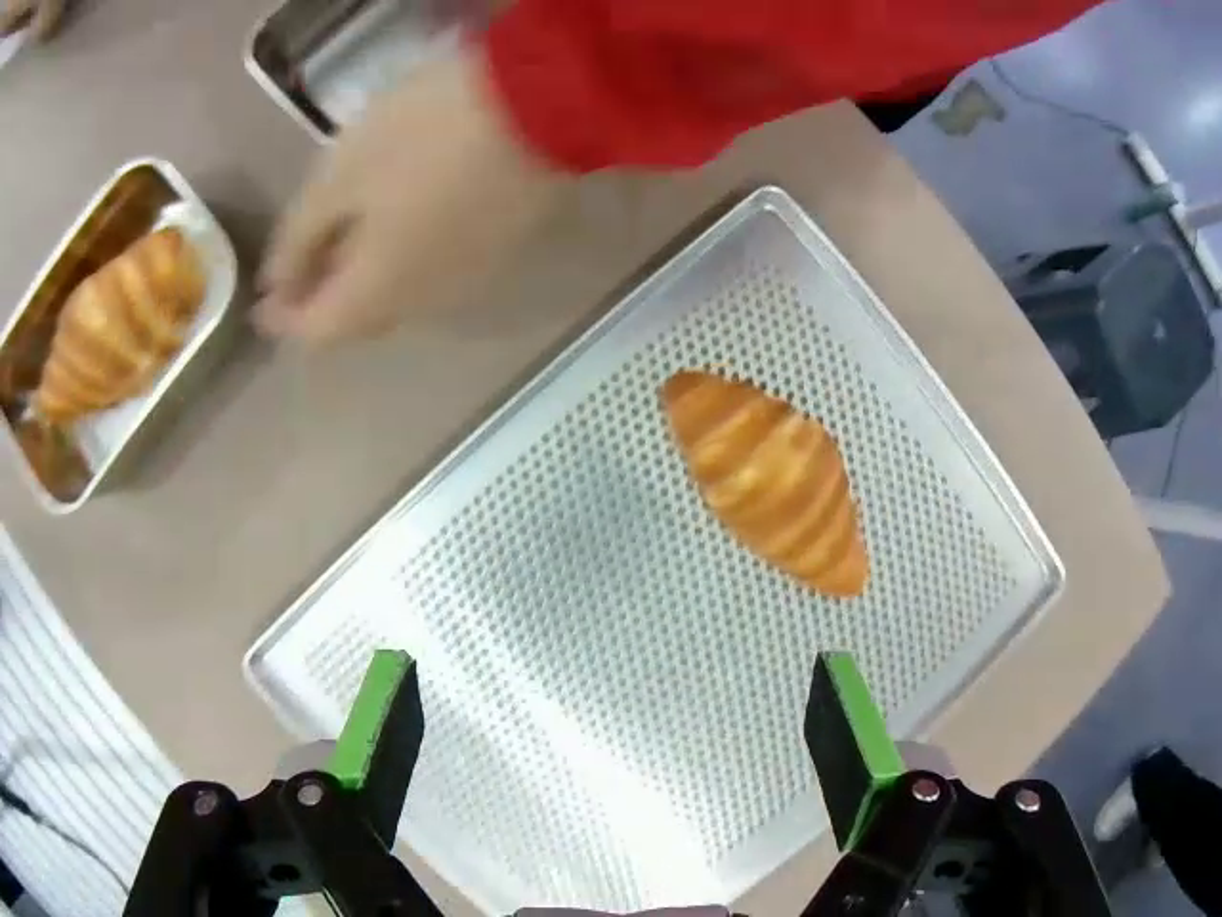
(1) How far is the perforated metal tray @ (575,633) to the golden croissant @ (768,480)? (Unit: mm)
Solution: That's roughly 133mm.
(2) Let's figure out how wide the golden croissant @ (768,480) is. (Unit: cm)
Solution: That'd be about 7.0cm.
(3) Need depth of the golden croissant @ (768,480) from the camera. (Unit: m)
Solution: It's roughly 0.321m from the lens.
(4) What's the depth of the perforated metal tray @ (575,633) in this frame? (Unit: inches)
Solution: Maybe 14.5in.
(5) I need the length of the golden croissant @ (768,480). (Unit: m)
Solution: I'd say 0.147m.
